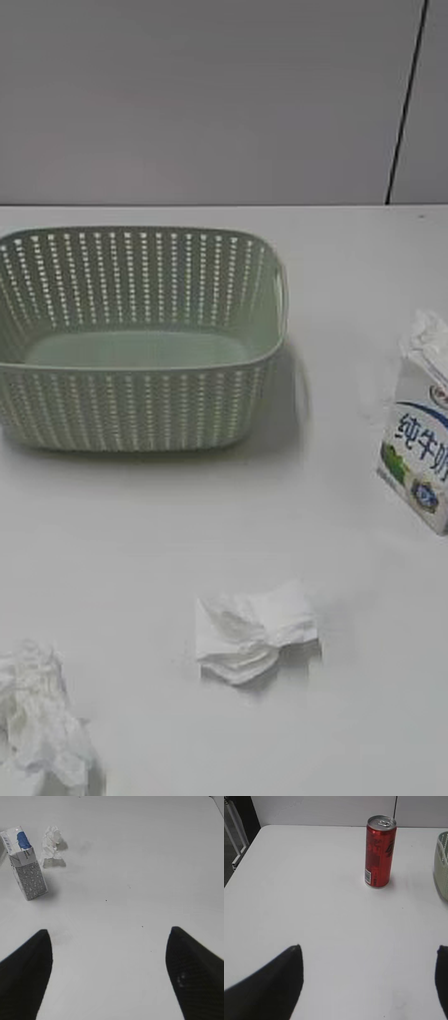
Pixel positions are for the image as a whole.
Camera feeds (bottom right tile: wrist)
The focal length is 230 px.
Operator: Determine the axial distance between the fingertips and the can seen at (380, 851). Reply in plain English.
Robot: About 0.347 m.
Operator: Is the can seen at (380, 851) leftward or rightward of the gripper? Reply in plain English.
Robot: That's right.
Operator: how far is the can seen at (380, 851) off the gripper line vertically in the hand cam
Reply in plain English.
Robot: Jog 0.008 m up.
